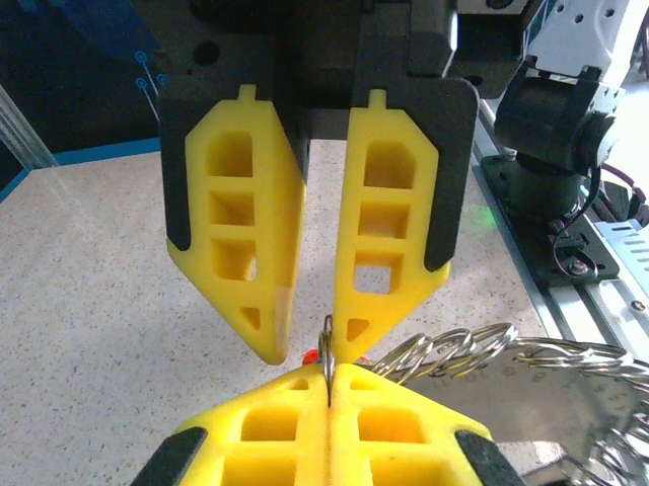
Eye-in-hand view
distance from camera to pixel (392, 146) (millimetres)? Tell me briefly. About 84 mm.
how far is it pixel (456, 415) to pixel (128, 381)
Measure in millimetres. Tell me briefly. Straight line: 354 mm.
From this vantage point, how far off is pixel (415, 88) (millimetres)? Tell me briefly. Roughly 80 mm from the viewpoint.
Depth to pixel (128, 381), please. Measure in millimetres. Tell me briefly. Depth: 347 mm.
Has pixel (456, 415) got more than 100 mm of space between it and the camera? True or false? False
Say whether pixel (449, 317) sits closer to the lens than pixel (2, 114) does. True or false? True
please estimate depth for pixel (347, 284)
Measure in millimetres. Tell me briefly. Maybe 89 mm.
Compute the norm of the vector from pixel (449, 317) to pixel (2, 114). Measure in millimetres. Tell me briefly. approx 773 mm
